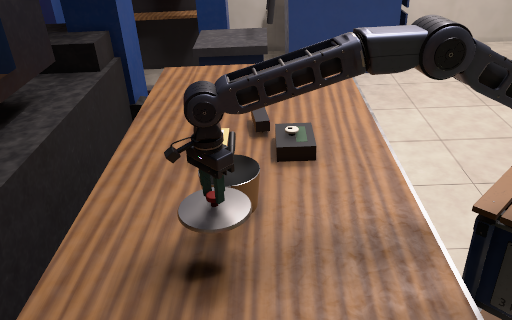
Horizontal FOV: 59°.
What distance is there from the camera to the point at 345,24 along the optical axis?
175.59 inches

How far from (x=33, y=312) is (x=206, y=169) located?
487 millimetres

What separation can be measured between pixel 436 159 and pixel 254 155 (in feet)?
6.619

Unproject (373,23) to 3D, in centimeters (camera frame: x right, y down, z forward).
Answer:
(116.7, -135.5, 445.2)

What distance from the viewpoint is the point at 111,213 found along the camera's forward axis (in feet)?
4.192

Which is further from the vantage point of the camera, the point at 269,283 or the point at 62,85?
the point at 62,85

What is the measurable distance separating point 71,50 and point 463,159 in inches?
100.55

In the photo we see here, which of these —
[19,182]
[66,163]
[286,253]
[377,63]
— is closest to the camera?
[377,63]

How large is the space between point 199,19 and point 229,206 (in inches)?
128.51

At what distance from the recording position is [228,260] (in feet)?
3.565

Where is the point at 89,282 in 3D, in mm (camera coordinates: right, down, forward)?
(-388, 285, 1044)

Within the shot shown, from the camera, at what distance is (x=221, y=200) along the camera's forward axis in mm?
1019

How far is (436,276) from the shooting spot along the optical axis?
39.77 inches

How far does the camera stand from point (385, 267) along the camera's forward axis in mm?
1042

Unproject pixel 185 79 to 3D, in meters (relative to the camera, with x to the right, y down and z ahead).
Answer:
(-0.353, -0.403, 2.243)

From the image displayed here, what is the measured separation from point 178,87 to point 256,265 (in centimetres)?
129.0

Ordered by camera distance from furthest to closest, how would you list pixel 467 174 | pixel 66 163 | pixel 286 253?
pixel 467 174 → pixel 66 163 → pixel 286 253

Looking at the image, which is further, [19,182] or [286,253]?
[19,182]

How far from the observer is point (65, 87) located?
6.117 ft

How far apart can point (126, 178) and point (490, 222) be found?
1094mm

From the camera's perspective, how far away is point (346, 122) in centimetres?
172.7

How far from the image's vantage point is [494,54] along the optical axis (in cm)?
91.7

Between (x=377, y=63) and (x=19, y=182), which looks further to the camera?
(x=19, y=182)
